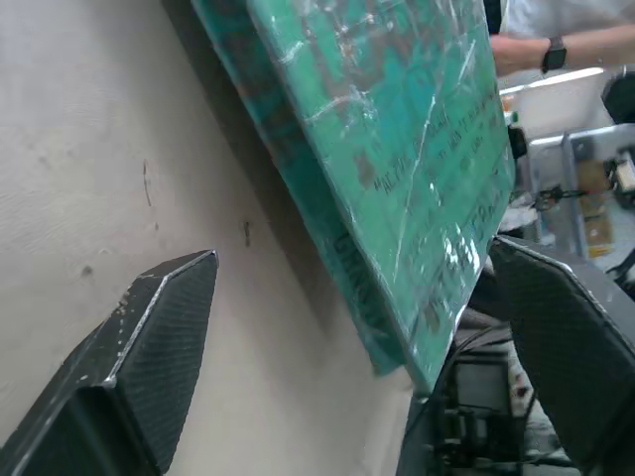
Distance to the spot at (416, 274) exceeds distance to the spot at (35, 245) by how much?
Approx. 67 millimeters
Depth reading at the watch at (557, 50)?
Approx. 777 millimeters
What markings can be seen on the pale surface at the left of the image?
Small dark scuffs and specks
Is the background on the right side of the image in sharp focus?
No, the background on the right side appears blurry.
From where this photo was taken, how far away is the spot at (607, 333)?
Approx. 61 millimeters
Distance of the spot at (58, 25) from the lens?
Approx. 80 millimeters
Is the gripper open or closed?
The gripper is open, with its two jaws spread apart.
